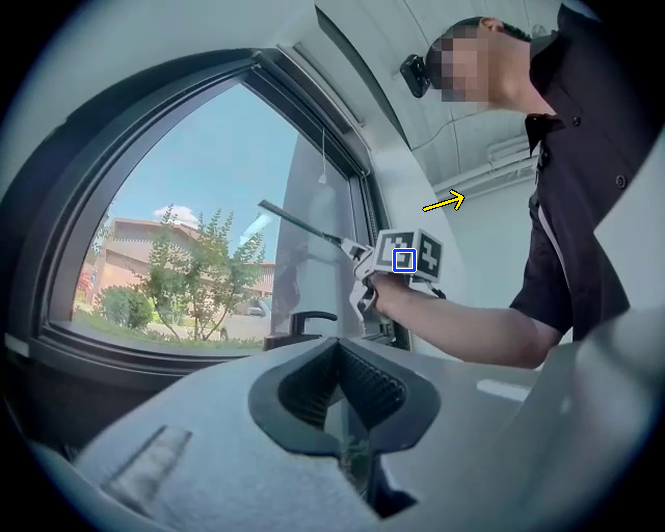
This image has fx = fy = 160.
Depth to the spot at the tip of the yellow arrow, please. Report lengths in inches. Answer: 64.4 inches
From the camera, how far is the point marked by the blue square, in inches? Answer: 7.7 inches
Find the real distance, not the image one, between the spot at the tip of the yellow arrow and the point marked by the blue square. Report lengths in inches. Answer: 91.1 inches
